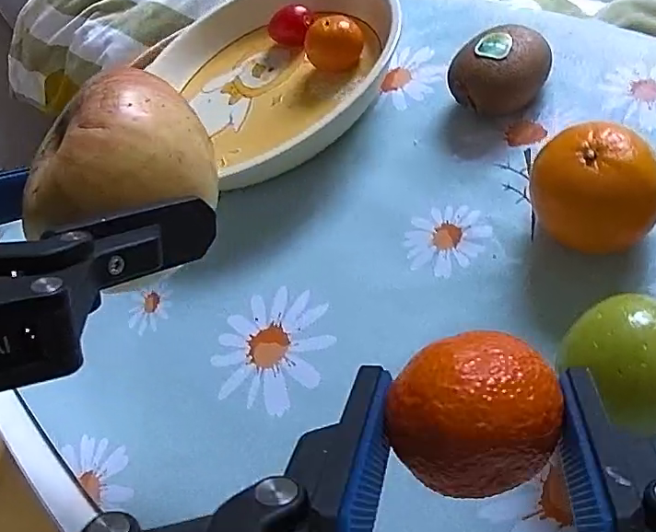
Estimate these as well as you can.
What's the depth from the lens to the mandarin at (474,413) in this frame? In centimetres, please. 10.0 centimetres.
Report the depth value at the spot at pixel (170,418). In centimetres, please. 27.6 centimetres.
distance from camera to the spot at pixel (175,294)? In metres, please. 0.317 metres.
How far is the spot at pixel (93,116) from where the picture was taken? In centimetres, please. 15.3 centimetres.
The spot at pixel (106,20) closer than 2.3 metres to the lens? Yes.
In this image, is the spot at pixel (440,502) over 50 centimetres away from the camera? No.
